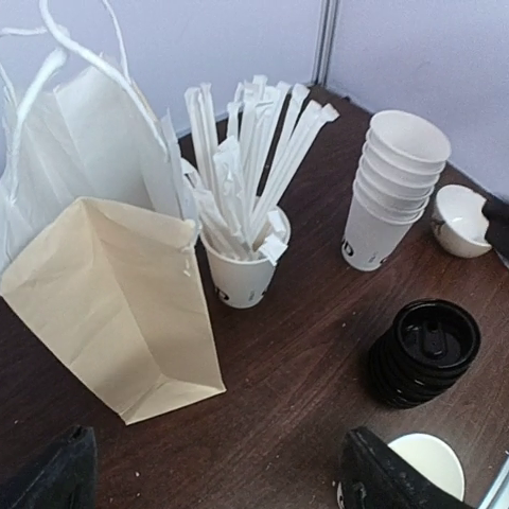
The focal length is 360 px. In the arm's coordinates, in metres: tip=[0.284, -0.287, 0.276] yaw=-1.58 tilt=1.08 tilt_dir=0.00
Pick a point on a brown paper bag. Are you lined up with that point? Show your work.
Brown paper bag: at (105, 285)
Going straight down, the gripper lands at: (225, 486)
Gap right in the picture ≈ -0.064 m
Gap up in the picture ≈ 0.092 m
Picture right, in the arm's axes = (cos(yaw), sin(yaw)) = (cos(-1.58), sin(-1.58)) = (-0.009, -1.000)
Picture up, in the arm's axes = (-sin(yaw), cos(yaw)) = (1.000, -0.009)
Move = gap right · picture right + gap up · picture up = -0.064 · (-0.009, -1.000) + 0.092 · (1.000, -0.009) = (0.093, 0.063) m
Goal = tip + move = (0.284, -0.287) + (0.093, 0.063) = (0.377, -0.224) m
Length of the move = √(0.093² + 0.063²) = 0.112 m
Lined up (within 0.02 m)? 0.112 ≥ 0.02, so no
